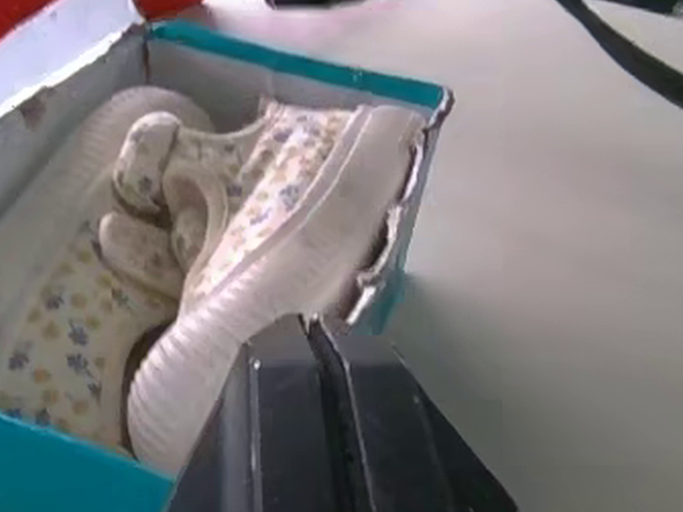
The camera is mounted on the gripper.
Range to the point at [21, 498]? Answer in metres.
0.161m
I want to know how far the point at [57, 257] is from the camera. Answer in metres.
0.237m
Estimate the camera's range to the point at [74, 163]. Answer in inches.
10.2in
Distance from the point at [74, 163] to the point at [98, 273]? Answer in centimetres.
4.3cm
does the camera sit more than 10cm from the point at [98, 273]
yes
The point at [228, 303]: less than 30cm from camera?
yes
